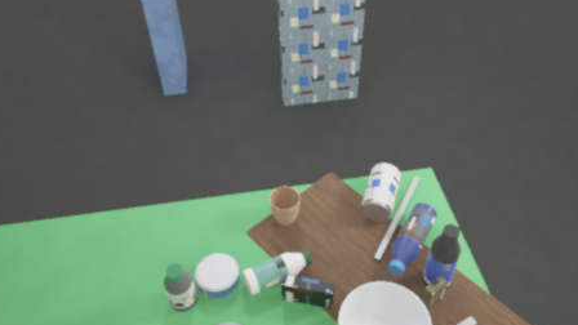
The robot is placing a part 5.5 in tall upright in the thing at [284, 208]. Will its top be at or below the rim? no
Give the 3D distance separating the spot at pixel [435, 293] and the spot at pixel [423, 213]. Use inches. ~7.3 in
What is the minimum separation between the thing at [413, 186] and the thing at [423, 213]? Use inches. ~0.8 in
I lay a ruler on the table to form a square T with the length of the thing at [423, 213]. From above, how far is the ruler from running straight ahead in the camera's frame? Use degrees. ~59 deg
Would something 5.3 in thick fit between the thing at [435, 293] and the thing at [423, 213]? no
